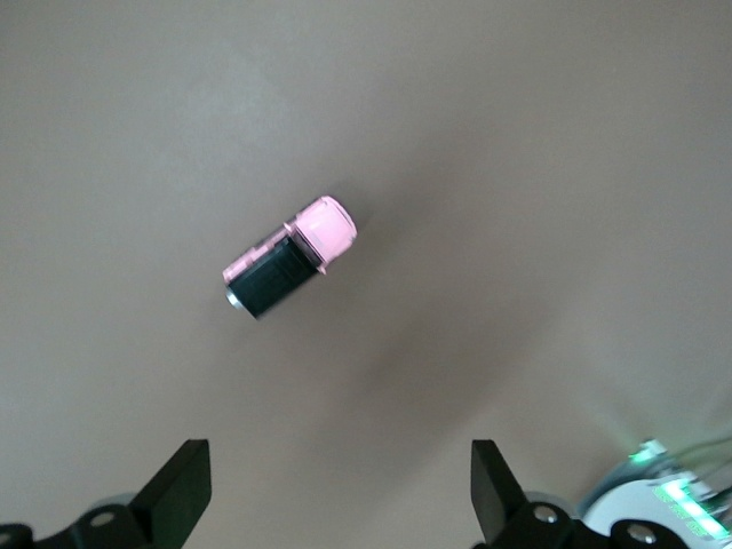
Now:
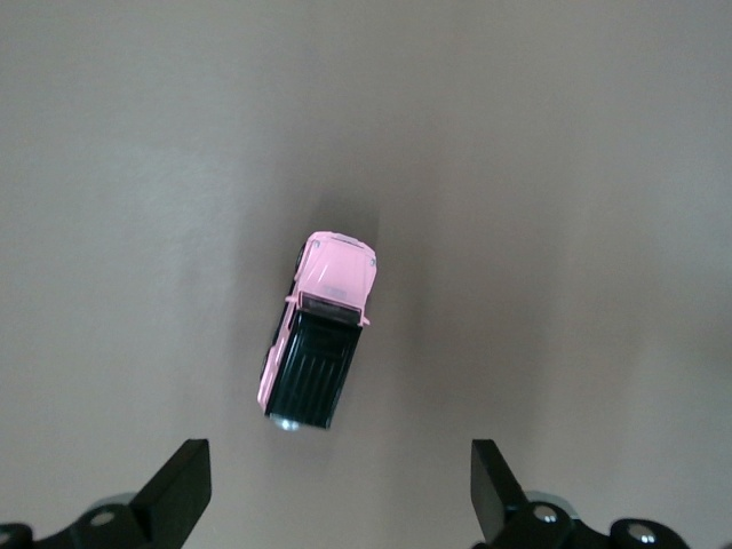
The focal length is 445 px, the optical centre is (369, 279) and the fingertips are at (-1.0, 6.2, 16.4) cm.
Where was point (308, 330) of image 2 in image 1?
[285, 251]
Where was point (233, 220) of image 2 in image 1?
[284, 154]
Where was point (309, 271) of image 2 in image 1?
[309, 218]
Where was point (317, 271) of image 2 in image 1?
[313, 221]
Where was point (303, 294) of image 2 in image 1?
[296, 228]
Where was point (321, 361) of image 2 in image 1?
[281, 276]
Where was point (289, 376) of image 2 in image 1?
[254, 272]
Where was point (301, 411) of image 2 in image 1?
[249, 298]
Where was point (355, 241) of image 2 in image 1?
[348, 219]
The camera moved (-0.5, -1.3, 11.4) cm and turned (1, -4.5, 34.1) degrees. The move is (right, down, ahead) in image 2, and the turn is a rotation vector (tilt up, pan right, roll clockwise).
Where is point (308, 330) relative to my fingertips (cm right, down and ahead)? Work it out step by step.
Same point in image 1: (285, 251)
Lens distortion: small
Without the rotation = (285, 251) rotated by (-1, 4.5, -34.1) degrees = (320, 300)
Parallax in y = 300 − 330 = -30 px
Pixels from centre = 300 − 279 = 21 px
Depth = (focal length × move down − pixels from centre × move ahead) / parallax = (445 × (-1.3) − 21 × 11.4) / (-30) = (-578.5 − 239.4) / (-30) = -817.9 / (-30) = 27.3 cm
Right of the camera = (x − centre x) × depth / focal length = (308 − 369) × 27.3 / 445 = -3.7 cm
Down from the camera = (y − centre y) × depth / focal length = (330 − 279) × 27.3 / 445 = 3.1 cm
Offset = (right, down, depth) − fingertips = (-3.7, 3.1, 27.3) − (-1.0, 6.2, 16.4) = (-2.7, -3.1, 10.9) cm
If I closed now, would that point be between the fingertips? no
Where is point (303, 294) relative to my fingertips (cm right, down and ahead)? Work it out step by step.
Same point in image 1: (296, 228)
Lens distortion: small
Without the rotation = (296, 228) rotated by (-1, 4.5, -34.1) degrees = (316, 275)
Parallax in y = 275 − 294 = -19 px
Pixels from centre = 275 − 279 = -4 px
Depth = (focal length × move down − pixels from centre × move ahead) / parallax = (445 × (-1.3) − (-4) × 11.4) / (-19) = (-578.5 − (-45.6)) / (-19) = -532.9 / (-19) = 28.0 cm
Right of the camera = (x − centre x) × depth / focal length = (303 − 369) × 28.0 / 445 = -4.2 cm
Down from the camera = (y − centre y) × depth / focal length = (294 − 279) × 28.0 / 445 = 0.9 cm
Offset = (right, down, depth) − fingertips = (-4.2, 0.9, 28.0) − (-1.0, 6.2, 16.4) = (-3.2, -5.3, 11.6) cm
If I closed now, would that point be between the fingertips? no
